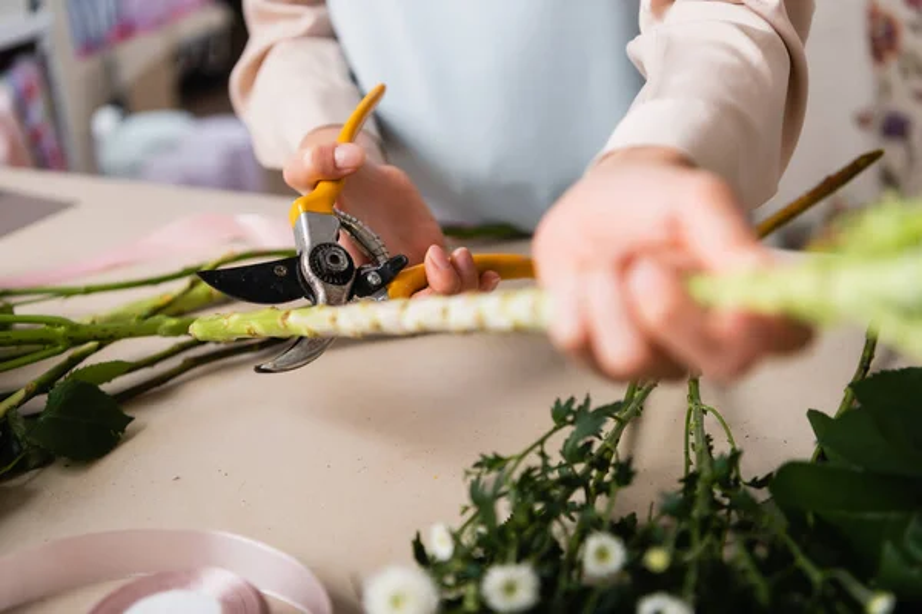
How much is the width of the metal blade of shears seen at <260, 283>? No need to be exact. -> That'd be about 21 mm.
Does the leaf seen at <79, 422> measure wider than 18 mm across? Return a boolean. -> true
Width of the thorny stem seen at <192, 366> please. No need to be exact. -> Roughly 6 mm.
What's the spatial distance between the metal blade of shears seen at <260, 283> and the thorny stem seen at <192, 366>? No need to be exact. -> It's about 105 mm.
